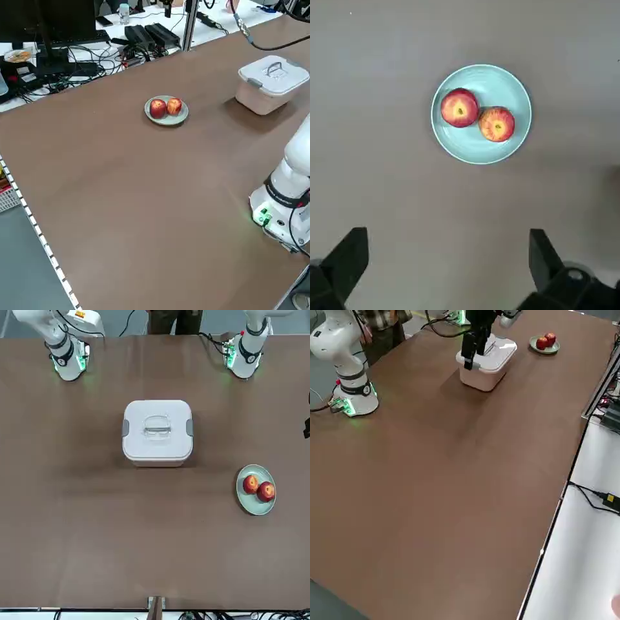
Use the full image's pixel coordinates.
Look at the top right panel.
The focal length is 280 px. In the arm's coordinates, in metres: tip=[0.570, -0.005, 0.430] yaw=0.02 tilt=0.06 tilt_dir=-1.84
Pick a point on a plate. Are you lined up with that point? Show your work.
Plate: at (481, 146)
Going straight down, the gripper lands at: (467, 130)
Offset right in the picture ≈ 0.029 m
Offset up in the picture ≈ -0.035 m
Picture right, in the arm's axes = (cos(yaw), sin(yaw)) = (cos(0.02), sin(0.02)) = (1.000, 0.020)
Picture up, in the arm's axes = (-sin(yaw), cos(yaw)) = (-0.020, 1.000)
Move = offset right × picture right + offset up × picture up = 0.029 × (1.000, 0.020) + (-0.035) × (-0.020, 1.000) = (0.030, -0.034) m
Target = tip + move = (0.570, -0.005) + (0.030, -0.034) = (0.600, -0.039) m
Length of the move = √(0.030² + (-0.034)²) = 0.045 m
Lined up (within 0.02 m)? 0.045 ≥ 0.02, so no
